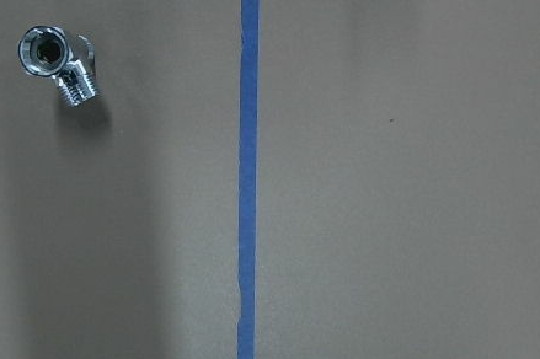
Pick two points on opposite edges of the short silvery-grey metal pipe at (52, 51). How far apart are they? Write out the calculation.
True size ≈ 4.4 cm
Edge pixels: (27, 32), (98, 88)
Apparent size = √((98 - 27)² + (88 - 32)²) = 90 px
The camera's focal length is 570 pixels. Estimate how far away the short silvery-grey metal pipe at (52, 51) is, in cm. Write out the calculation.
Distance = focal length × true size / apparent size = 570 × 4.4 / 90 = 27.9 cm
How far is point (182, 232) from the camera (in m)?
0.333
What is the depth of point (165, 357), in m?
0.342
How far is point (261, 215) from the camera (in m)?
0.332
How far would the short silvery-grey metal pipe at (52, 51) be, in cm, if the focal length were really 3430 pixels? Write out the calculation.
Distance = focal length × true size / apparent size = 3430 × 4.4 / 90 = 167.7 cm
